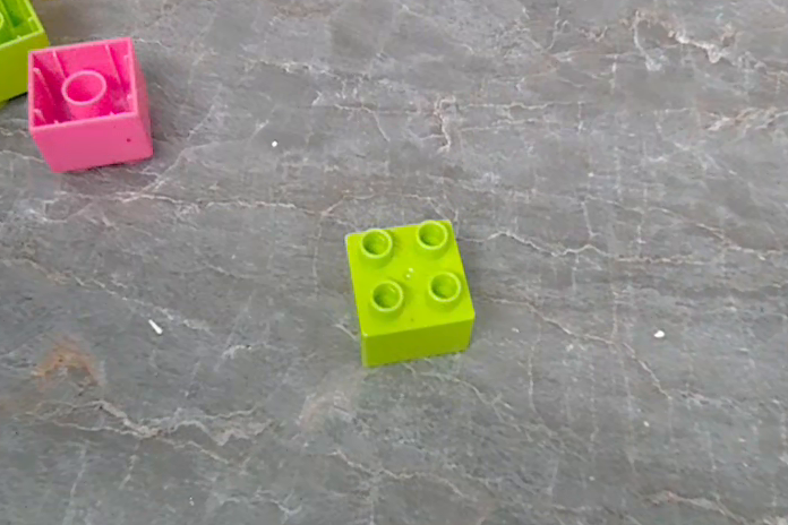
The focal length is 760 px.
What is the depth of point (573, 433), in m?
0.215
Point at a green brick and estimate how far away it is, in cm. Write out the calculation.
Pixel: (414, 311)
Endpoints: (402, 227), (422, 357)
Span in the image = sqrt((422 - 402)^2 + (357 - 227)^2) = 132 px
Actual span ≈ 3.6 cm
Depth = focal length * actual span / span in the image = 760 * 3.6 / 132 = 20.7 cm
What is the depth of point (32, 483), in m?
0.200
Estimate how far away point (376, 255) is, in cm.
21.6
